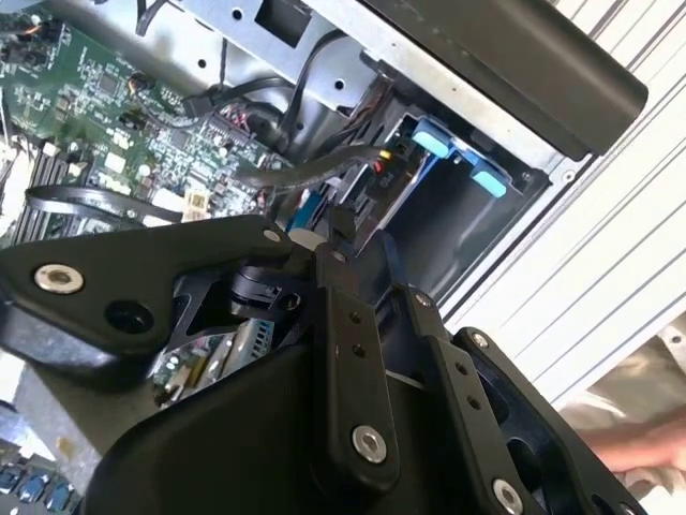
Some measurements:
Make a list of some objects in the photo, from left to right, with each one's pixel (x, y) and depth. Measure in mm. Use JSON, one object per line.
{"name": "black cable", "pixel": [66, 200], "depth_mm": 202}
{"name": "green circuit board", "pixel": [71, 91], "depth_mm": 305}
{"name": "black cable", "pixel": [135, 89], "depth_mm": 287}
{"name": "black cable connector", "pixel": [198, 106], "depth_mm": 283}
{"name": "black cable", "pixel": [217, 98], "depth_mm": 286}
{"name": "black cable", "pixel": [265, 111], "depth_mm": 300}
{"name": "black cable", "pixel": [288, 121], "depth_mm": 239}
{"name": "blue plastic latch", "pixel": [301, 217], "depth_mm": 256}
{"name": "black cable", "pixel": [302, 176], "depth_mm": 160}
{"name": "black cable", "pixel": [339, 137], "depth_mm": 240}
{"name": "blue plastic latch", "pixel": [428, 134], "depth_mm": 176}
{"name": "blue plastic latch", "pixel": [483, 174], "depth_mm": 183}
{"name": "open metal computer chassis", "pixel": [524, 77], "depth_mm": 156}

